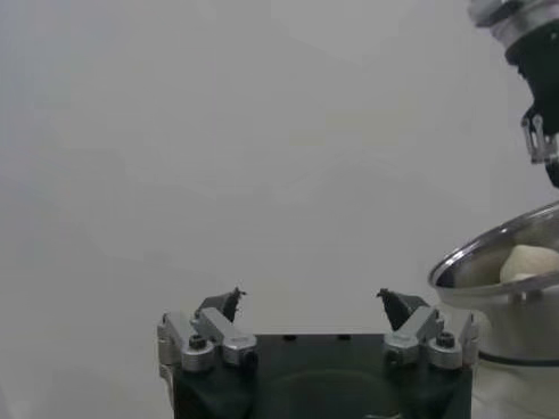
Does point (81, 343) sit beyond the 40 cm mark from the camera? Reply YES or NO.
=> YES
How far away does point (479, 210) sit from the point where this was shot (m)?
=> Close to 0.661 m.
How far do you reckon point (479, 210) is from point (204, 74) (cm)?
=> That's roughly 54.7 cm.
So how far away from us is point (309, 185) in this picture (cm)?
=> Its depth is about 66.3 cm.
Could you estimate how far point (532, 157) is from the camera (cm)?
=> Its depth is about 41.3 cm.
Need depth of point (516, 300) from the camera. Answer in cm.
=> About 29.4 cm.
